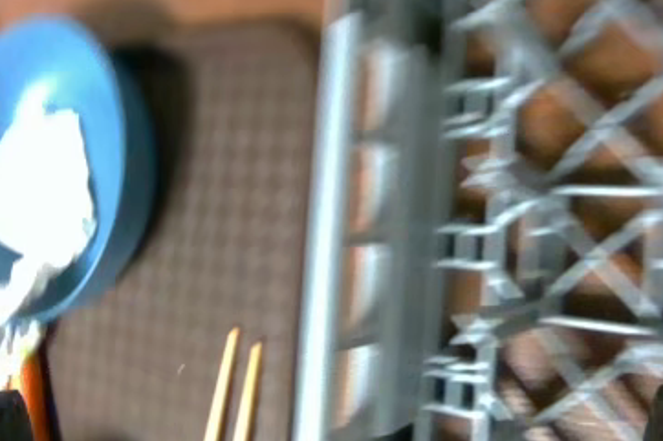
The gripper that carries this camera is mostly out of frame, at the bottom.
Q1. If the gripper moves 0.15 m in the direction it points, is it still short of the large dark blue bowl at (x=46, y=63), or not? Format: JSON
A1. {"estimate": true}

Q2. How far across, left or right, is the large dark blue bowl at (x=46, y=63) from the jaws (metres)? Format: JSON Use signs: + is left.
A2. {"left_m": 0.215}

